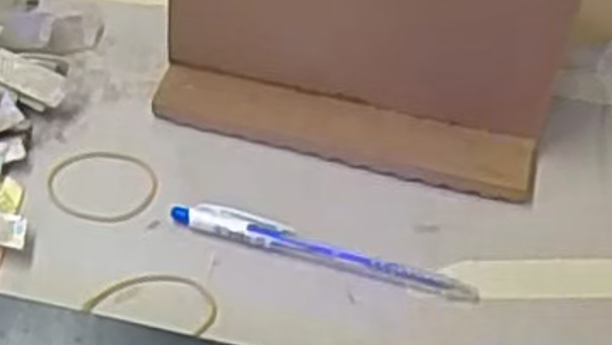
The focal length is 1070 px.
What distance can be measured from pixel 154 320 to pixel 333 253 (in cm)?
8.6

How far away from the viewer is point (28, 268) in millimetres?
479

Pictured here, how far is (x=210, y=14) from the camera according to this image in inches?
21.03

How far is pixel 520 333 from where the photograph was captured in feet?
1.551

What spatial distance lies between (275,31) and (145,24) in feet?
0.292

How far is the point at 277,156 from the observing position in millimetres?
527

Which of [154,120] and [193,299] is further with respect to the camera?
[154,120]

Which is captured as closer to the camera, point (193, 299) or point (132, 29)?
point (193, 299)

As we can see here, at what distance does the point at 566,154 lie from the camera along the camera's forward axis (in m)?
0.537

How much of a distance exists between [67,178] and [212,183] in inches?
2.77

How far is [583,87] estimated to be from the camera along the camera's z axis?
559 millimetres

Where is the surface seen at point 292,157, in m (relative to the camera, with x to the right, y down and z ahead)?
(-0.007, -0.007, 0.528)

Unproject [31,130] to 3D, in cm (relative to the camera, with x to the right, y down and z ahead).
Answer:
(-13.7, -2.1, 52.4)

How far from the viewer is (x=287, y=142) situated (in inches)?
21.00

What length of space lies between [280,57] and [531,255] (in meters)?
0.151

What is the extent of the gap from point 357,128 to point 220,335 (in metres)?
0.129

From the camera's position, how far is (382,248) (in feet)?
1.622

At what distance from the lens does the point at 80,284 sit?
48.0 centimetres

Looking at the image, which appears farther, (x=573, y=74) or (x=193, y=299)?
(x=573, y=74)

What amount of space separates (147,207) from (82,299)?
5.4cm

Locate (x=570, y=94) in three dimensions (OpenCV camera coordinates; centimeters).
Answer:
(12.9, -3.9, 55.7)
